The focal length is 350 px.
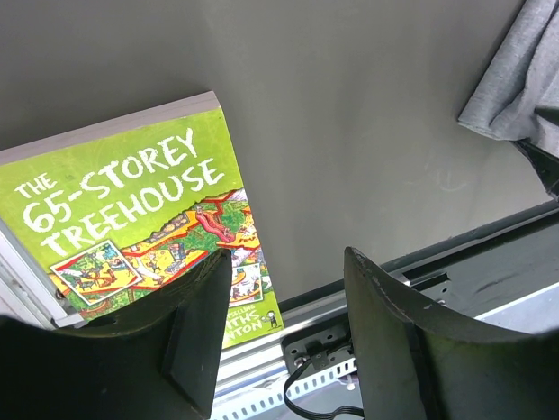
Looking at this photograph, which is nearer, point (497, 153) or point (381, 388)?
point (381, 388)

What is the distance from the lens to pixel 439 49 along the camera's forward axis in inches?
9.59

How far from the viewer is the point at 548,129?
300 mm

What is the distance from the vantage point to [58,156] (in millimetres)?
179

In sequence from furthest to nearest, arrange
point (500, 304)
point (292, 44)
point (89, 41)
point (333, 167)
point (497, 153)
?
point (500, 304) > point (497, 153) > point (333, 167) > point (292, 44) > point (89, 41)

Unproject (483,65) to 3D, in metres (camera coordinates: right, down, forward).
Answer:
(0.155, -0.110, 0.262)

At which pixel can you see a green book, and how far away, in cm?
(128, 222), 21.0 cm

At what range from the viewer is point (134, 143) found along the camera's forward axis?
0.186m

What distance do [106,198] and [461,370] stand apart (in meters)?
0.195

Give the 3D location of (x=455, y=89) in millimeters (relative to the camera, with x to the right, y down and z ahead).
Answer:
(134, -92, 265)

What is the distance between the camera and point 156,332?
6.9cm

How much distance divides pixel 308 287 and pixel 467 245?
0.642ft

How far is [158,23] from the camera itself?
7.24 inches

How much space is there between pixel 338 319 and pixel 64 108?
0.990ft

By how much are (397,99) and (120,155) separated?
0.623ft

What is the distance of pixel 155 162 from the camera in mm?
194

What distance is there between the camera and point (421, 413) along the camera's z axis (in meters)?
0.067

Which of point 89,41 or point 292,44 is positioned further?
point 292,44
